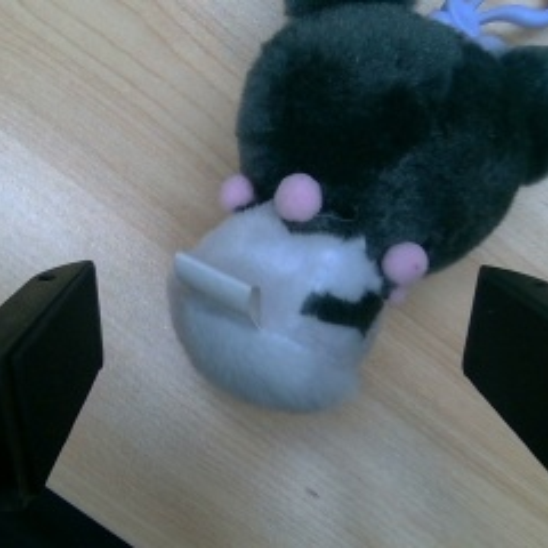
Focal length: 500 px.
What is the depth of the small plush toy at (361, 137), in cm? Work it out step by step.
Actual span ≈ 6.8 cm
Edge pixels: (263, 45), (476, 245)
Span in pixels = √((476 - 263)² + (245 - 45)²) = 292 px
Distance from the camera = focal length · actual span / span in pixels = 500 · 6.8 / 292 = 11.6 cm
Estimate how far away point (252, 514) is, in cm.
16.8
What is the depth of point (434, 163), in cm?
10.4
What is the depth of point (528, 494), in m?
0.161
